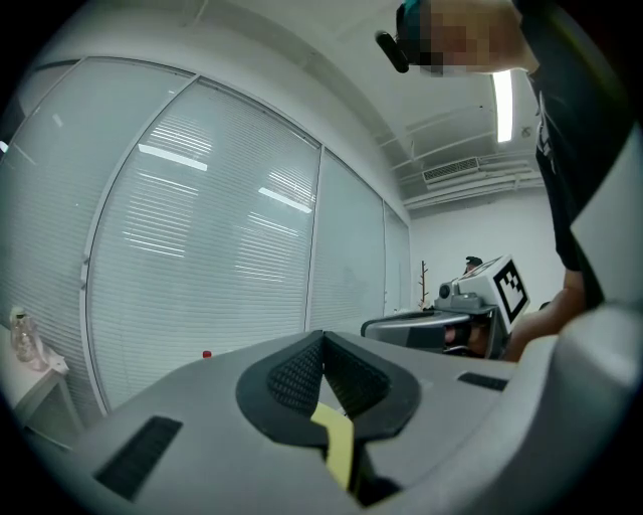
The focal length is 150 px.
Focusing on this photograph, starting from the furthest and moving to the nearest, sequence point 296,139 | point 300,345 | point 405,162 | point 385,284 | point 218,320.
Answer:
point 405,162
point 385,284
point 296,139
point 218,320
point 300,345

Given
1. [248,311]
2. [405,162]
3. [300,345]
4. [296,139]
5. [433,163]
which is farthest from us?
[433,163]

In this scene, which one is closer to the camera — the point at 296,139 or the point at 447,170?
the point at 296,139

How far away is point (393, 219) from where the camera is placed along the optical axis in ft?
6.666

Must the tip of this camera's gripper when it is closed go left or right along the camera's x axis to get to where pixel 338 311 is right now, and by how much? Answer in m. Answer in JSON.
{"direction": "right", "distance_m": 0.113}

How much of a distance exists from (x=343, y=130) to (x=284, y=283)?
5.778 feet

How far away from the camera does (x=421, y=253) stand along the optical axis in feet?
7.852

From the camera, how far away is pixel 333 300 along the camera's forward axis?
3.523 ft

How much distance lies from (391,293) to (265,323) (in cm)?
152.8

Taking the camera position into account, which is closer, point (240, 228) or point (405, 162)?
point (240, 228)

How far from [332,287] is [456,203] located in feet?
9.501

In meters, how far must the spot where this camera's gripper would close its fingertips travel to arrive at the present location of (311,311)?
0.883

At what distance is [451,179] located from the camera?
1792 millimetres

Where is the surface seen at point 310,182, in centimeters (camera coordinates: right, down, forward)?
(-8.0, -54.5, 104.5)

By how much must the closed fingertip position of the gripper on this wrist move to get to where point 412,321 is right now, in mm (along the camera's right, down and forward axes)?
(77, 7, 14)

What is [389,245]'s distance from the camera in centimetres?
182.3

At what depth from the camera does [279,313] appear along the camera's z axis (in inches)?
31.98

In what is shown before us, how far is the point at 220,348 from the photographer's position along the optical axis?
0.579 meters

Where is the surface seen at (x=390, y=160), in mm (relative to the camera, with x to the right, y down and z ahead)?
(1226, -1730, 2320)

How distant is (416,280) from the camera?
233.6 cm

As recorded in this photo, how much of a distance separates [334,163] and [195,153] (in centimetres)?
108.7

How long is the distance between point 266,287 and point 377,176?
193.9 cm

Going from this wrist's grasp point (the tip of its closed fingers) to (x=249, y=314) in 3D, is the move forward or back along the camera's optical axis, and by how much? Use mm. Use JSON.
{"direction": "forward", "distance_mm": 592}

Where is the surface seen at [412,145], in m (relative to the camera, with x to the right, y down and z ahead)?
(1.417, -1.748, 1.851)

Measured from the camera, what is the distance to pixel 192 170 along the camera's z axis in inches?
21.29

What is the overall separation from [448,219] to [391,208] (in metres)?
1.285
